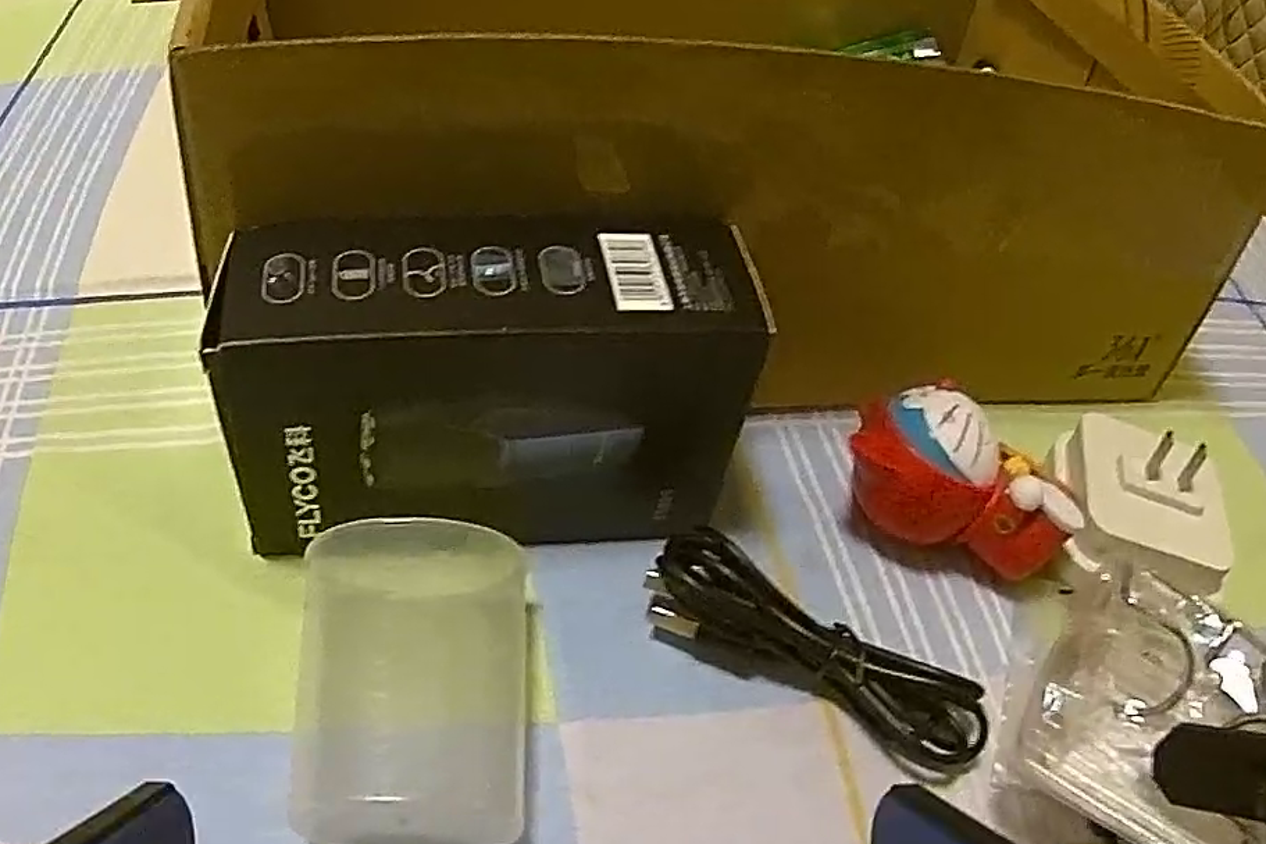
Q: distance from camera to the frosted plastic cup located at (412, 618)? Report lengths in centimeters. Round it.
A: Maybe 26 centimeters.
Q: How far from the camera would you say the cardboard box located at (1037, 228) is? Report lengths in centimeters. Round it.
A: The depth is 27 centimeters.
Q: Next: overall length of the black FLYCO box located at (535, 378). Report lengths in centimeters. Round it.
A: Best guess, 13 centimeters.
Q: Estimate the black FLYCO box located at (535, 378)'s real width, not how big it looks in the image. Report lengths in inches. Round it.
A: Probably around 3 inches.
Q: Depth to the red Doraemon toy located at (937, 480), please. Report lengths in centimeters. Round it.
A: 26 centimeters, roughly.
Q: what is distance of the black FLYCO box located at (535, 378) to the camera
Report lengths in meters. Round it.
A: The black FLYCO box located at (535, 378) sits about 0.23 meters away.
